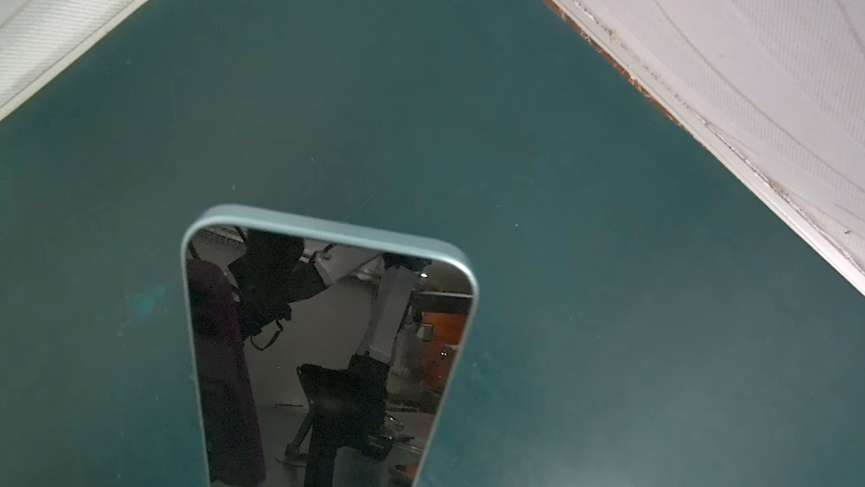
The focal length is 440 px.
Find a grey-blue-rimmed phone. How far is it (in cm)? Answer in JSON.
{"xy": [331, 311], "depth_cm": 11.0}
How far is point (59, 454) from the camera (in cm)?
23.5
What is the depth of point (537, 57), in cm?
28.5
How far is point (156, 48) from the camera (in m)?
0.27
